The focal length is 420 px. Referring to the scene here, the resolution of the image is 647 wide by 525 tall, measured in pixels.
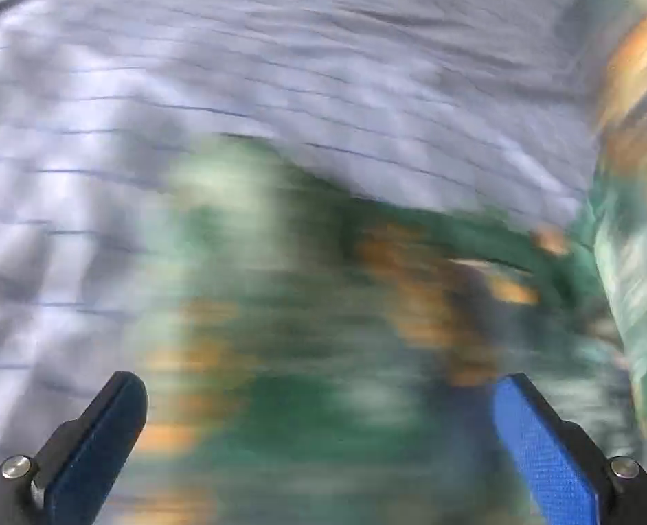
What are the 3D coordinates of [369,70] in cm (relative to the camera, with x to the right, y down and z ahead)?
(5.9, -24.7, 50.4)

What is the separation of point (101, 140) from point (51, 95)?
105 millimetres

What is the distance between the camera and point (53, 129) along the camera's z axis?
0.974 ft

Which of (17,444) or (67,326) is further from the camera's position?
(67,326)

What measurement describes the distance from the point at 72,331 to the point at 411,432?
19.6 centimetres

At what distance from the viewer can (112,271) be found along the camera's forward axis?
242 mm

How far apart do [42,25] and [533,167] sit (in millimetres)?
639

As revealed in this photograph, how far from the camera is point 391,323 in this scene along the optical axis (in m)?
0.245

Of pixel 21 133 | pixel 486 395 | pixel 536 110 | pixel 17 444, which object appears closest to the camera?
pixel 17 444

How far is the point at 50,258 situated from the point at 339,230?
0.193m

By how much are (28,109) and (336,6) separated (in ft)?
1.827

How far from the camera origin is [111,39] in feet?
1.328

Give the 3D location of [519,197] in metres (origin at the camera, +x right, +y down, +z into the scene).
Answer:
(0.207, -0.067, 0.409)

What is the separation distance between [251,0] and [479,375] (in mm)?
625

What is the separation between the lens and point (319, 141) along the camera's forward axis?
37.0cm

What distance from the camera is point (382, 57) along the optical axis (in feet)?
1.783

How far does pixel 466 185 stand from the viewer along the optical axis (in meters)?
0.392

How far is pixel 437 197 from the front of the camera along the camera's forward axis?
367 mm

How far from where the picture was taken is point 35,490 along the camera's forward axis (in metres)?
0.056

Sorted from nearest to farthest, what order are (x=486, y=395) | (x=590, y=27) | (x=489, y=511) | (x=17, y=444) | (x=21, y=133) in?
(x=17, y=444)
(x=489, y=511)
(x=486, y=395)
(x=21, y=133)
(x=590, y=27)

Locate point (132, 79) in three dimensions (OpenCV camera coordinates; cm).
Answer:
(-18.8, -18.0, 35.9)

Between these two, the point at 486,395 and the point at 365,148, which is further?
the point at 365,148

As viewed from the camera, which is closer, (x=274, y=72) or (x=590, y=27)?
(x=274, y=72)
